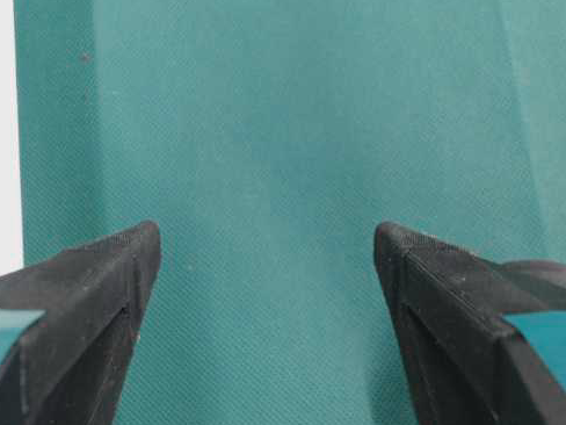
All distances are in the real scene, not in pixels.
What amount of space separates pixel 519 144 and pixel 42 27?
0.554 feet

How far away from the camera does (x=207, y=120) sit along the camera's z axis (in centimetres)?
25.0

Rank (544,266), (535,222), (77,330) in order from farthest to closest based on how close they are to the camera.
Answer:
(535,222)
(544,266)
(77,330)

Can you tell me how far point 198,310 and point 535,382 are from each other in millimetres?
161

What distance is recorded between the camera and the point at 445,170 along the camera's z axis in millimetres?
243

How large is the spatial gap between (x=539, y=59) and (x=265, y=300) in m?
0.12

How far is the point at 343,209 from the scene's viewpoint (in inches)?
9.54

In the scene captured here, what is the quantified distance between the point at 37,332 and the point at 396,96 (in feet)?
0.57

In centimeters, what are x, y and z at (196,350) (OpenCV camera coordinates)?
(-2.8, 4.4, 23.6)

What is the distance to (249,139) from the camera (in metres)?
0.25

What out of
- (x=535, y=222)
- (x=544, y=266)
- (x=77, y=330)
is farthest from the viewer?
(x=535, y=222)

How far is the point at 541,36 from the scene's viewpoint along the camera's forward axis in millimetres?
250

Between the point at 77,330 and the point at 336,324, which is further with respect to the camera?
the point at 336,324

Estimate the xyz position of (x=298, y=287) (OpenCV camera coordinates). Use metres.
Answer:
(0.005, 0.024, 0.238)

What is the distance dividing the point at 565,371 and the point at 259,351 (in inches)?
6.06

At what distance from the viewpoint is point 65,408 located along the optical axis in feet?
0.40

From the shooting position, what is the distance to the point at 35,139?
252 mm

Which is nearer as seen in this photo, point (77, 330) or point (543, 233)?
point (77, 330)

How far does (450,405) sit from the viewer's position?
0.417ft

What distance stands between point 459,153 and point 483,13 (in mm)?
50

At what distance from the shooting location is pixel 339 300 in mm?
237

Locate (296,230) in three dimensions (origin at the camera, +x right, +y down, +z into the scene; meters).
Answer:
(0.004, 0.006, 0.242)

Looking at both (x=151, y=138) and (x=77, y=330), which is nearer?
(x=77, y=330)
